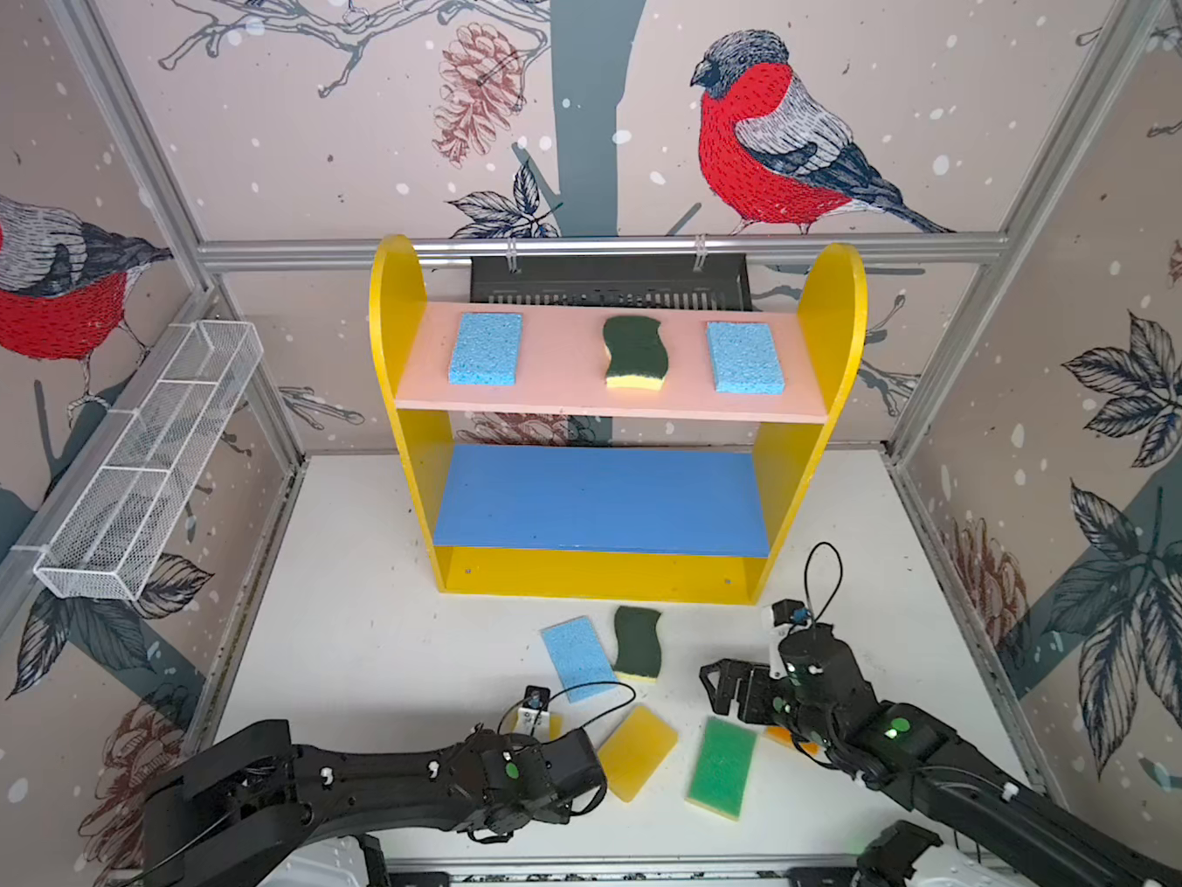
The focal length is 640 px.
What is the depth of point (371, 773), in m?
0.50
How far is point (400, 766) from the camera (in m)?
0.52
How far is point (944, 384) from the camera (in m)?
1.13
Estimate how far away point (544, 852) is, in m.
0.79
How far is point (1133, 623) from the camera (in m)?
0.74
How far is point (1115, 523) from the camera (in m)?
0.77
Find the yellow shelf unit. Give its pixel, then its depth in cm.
(636, 520), 96.1 cm
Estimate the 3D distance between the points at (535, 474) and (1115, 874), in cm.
76.0
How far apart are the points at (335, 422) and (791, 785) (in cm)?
98.2
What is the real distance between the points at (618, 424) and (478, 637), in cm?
50.2
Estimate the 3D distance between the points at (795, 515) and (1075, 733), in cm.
47.0
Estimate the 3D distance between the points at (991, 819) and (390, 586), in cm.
84.0
